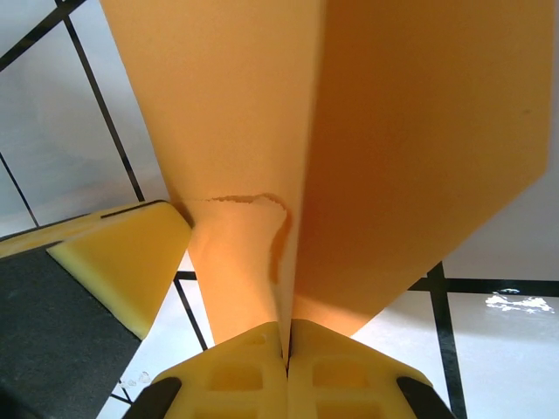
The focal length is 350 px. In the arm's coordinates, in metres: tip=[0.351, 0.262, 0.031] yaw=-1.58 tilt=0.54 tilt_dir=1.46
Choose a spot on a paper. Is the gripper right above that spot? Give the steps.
Paper: at (410, 131)
Where the gripper would land: (312, 308)
Error right in the picture ≈ 0.022 m
Error up in the picture ≈ 0.054 m
Picture right, in the arm's axes = (cos(yaw), sin(yaw)) = (cos(-1.58), sin(-1.58)) = (-0.009, -1.000)
Picture up, in the arm's axes = (-sin(yaw), cos(yaw)) = (1.000, -0.009)
Move = error right × picture right + error up × picture up = 0.022 × (-0.009, -1.000) + 0.054 × (1.000, -0.009) = (0.054, -0.022) m
Target = tip + move = (0.351, 0.262) + (0.054, -0.022) = (0.405, 0.240) m
Distance to move = √(0.054² + (-0.022)²) = 0.058 m
Lined up (within 0.02 m)? 0.058 ≥ 0.02, so no
